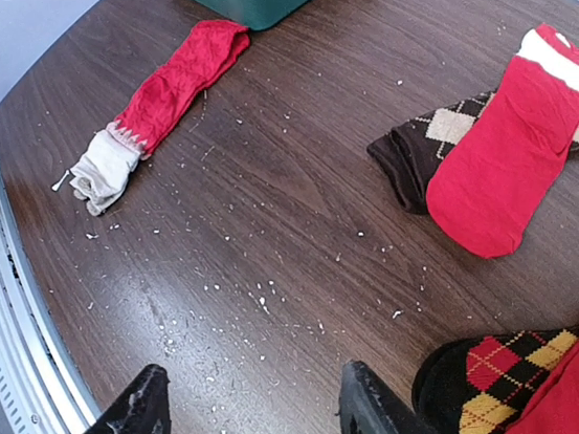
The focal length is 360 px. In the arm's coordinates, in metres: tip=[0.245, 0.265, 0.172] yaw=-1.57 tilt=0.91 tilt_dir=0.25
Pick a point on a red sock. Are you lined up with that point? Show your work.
Red sock: pixel (487, 191)
Going straight down, the gripper lands at: (324, 364)
Gap right in the image ≈ 0.137 m
Gap up in the image ≈ 0.106 m
Image right, in the arm's axes = (cos(yaw), sin(yaw)) = (cos(-1.57), sin(-1.57)) = (0.001, -1.000)
Image up, in the arm's axes = (-sin(yaw), cos(yaw)) = (1.000, 0.001)
Move = gap right · image right + gap up · image up = 0.137 · (0.001, -1.000) + 0.106 · (1.000, 0.001) = (0.106, -0.137) m
New position = tip + move = (0.245, 0.265) + (0.106, -0.137) = (0.351, 0.128) m
Distance to move = √(0.106² + (-0.137)²) = 0.173 m
Lined up (within 0.02 m)? 0.173 ≥ 0.02, so no
